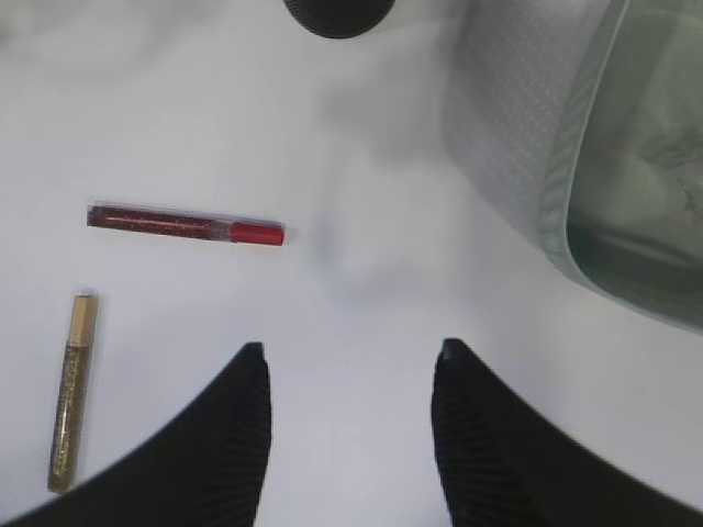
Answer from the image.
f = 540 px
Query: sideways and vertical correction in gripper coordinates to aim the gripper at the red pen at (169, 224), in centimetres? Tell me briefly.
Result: Shift 11.2 centimetres to the left and 6.0 centimetres down.
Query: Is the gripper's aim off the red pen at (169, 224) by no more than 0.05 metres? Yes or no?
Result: No
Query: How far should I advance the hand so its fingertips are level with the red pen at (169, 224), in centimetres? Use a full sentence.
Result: Moving straight along its axis, the tool tip reaches the level of the red pen at (169, 224) after 22.8 centimetres.
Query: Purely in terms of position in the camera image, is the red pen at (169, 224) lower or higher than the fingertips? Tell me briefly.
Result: The red pen at (169, 224) is higher in the camera image.
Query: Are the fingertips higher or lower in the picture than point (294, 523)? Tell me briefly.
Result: In the picture, the fingertips appear higher than point (294, 523).
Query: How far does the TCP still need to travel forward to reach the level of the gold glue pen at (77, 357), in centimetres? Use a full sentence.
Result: For the fingertips to be even with the gold glue pen at (77, 357), the arm must advance 19.7 centimetres.
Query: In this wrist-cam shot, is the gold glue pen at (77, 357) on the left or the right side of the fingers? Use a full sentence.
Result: Compared with the jaws, the gold glue pen at (77, 357) is off to the left.
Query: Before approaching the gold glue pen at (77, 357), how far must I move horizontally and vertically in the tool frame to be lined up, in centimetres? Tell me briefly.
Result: You'd move 17.4 centimetres to the left and 14.1 centimetres down.
